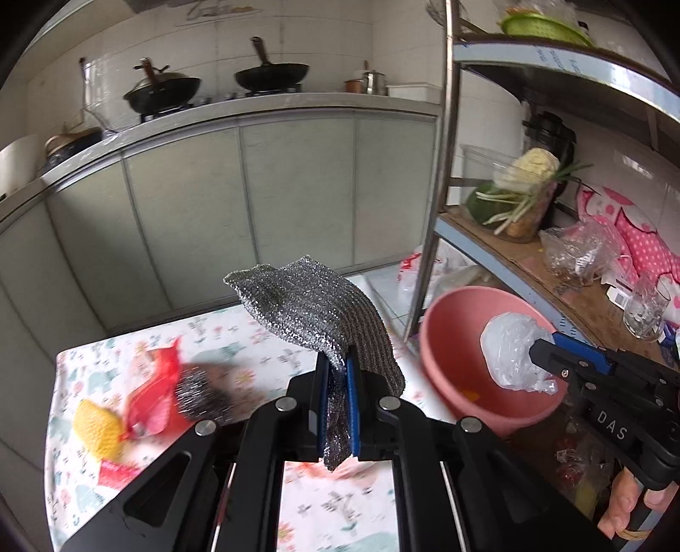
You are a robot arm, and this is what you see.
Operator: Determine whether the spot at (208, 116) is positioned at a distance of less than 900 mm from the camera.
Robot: Yes
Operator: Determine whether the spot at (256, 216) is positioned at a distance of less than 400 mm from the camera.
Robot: No
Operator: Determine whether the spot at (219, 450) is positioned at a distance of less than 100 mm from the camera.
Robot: Yes
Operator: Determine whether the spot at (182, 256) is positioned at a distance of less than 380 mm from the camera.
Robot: No
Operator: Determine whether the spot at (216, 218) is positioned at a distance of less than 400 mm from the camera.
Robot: No
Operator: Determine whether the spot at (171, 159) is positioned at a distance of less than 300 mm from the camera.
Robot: No
